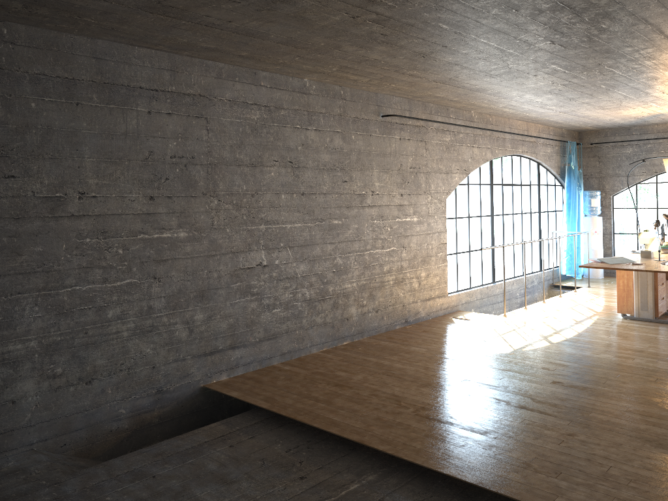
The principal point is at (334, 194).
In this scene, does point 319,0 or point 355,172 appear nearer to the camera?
point 319,0

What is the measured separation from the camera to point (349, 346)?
18.1 feet

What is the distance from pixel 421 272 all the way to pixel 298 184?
2.14 m

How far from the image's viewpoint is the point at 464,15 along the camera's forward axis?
11.6 ft

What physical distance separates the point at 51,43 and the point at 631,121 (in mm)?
8140

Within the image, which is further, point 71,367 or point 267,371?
point 267,371

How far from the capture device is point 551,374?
4.52 meters

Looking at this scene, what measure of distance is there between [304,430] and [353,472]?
66cm

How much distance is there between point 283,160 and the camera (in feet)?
16.6

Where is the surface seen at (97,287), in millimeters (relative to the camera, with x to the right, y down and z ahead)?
(-1575, 618, 3834)

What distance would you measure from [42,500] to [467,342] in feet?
12.6

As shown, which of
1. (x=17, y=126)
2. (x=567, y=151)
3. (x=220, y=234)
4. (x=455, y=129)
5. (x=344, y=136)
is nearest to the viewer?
(x=17, y=126)

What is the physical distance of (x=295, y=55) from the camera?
14.5 ft

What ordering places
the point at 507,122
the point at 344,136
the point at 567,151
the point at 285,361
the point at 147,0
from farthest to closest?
the point at 567,151 → the point at 507,122 → the point at 344,136 → the point at 285,361 → the point at 147,0

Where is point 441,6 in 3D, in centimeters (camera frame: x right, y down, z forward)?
(62, -109, 335)

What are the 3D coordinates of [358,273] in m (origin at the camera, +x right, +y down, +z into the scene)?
(0.24, 0.79, 5.77)

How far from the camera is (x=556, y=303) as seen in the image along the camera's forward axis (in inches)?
296

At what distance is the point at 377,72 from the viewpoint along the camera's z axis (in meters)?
5.07

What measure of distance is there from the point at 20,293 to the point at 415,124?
4.38 m

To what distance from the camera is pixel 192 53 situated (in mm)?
4300

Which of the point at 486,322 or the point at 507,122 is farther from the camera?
the point at 507,122

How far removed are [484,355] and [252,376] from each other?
204 centimetres

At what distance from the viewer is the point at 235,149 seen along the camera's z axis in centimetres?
469
